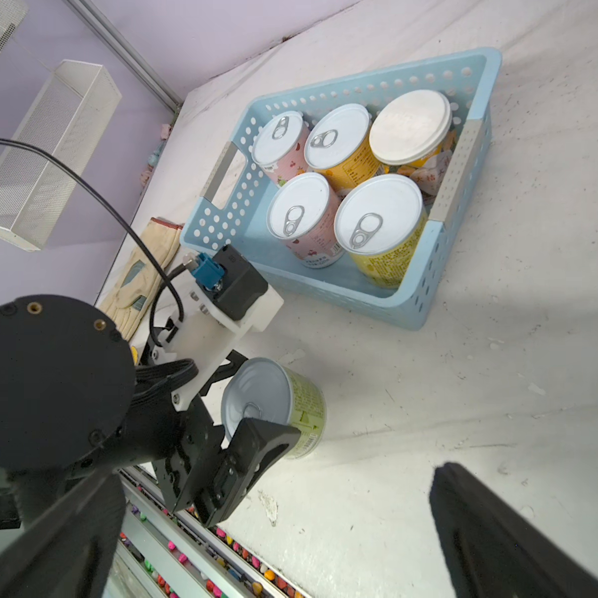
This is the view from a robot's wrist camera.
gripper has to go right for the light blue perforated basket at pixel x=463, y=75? Yes.
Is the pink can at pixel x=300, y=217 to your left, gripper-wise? No.
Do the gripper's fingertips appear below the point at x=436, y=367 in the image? Yes.
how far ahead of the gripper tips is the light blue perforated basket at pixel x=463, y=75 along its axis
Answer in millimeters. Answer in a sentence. Measured along the approach axis, the fingertips are short of the light blue perforated basket at pixel x=463, y=75 by 265 mm.
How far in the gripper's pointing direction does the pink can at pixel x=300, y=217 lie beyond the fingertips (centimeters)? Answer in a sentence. Projected onto the approach axis, the distance from the fingertips to the pink can at pixel x=300, y=217 comes to 27 cm.
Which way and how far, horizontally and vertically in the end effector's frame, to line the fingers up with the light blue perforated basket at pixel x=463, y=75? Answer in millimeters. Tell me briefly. Move 157 mm to the right and 114 mm up.
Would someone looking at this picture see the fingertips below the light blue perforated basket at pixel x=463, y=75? Yes.
